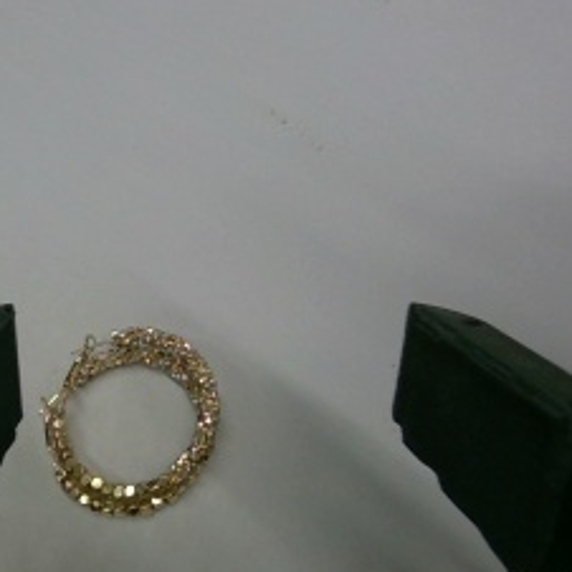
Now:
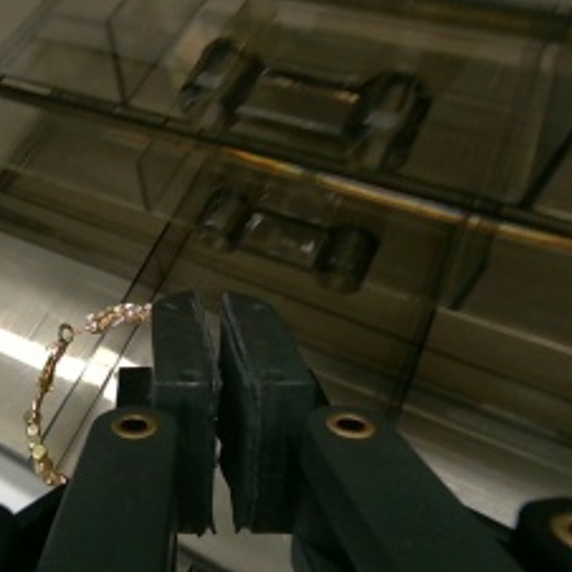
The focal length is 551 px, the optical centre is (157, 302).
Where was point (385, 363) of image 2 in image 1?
out of view
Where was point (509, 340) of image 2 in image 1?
out of view
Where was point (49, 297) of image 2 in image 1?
out of view
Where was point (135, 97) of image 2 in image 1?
out of view
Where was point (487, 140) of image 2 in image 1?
moved
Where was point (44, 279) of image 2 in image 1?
out of view
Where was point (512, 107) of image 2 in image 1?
moved
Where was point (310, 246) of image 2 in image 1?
moved
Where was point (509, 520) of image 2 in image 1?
out of view
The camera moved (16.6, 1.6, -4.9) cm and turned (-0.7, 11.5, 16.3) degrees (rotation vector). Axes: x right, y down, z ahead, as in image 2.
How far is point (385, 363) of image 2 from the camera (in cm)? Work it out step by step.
In image 1: out of view, so can't triangulate
Depth ≈ 14.8 cm
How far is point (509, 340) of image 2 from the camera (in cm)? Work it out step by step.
In image 1: out of view, so can't triangulate
Depth ≈ 14.5 cm
